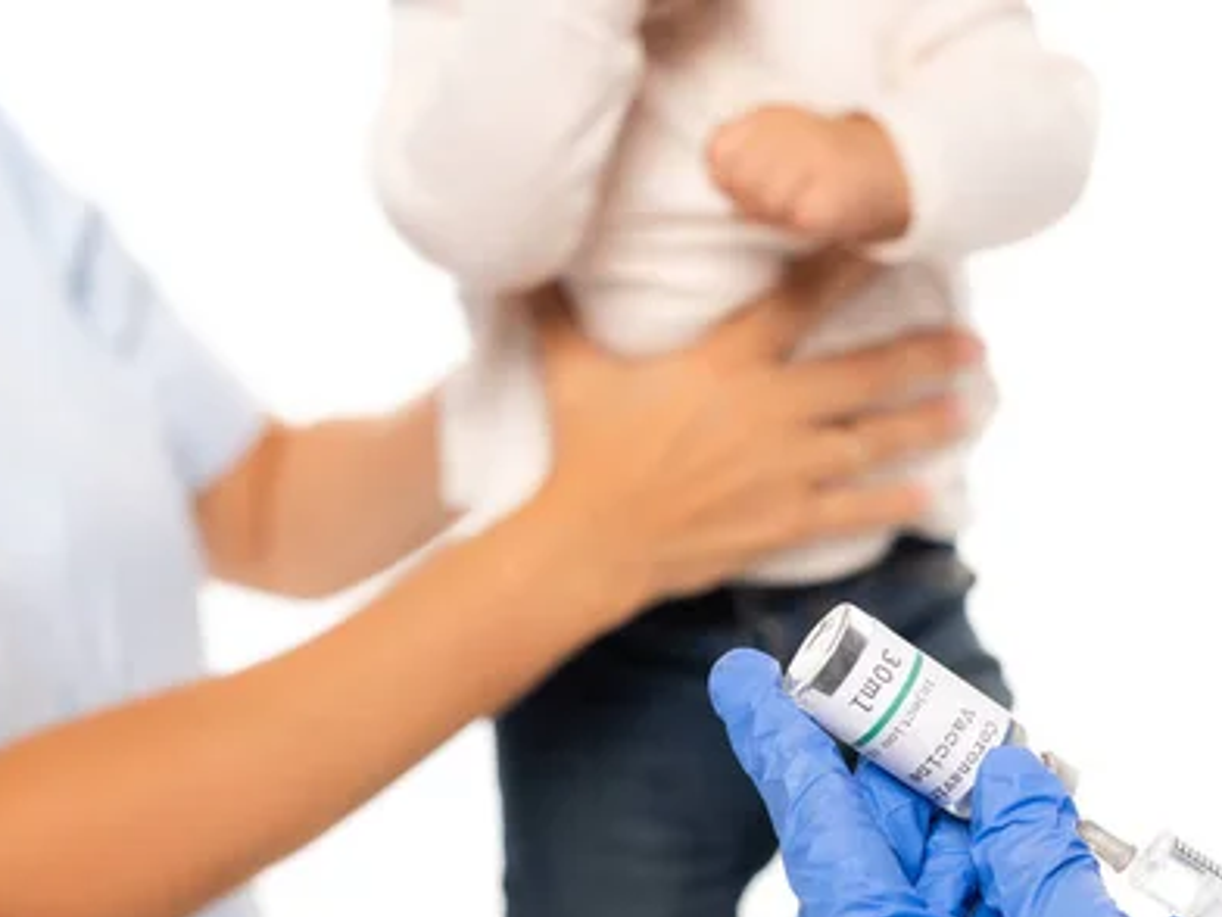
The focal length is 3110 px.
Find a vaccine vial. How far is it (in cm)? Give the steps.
Pixel: (899, 706)
Opposite edges: (805, 640), (980, 762)
Size in the image = sqrt((980 - 805)^2 + (762 - 640)^2) = 213 px
Real size ≈ 4.4 cm
Distance = focal length * real size / size in the image = 3110 * 4.4 / 213 = 64.2 cm
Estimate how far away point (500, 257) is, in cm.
72.1
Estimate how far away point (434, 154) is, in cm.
70.7
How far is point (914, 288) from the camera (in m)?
0.78
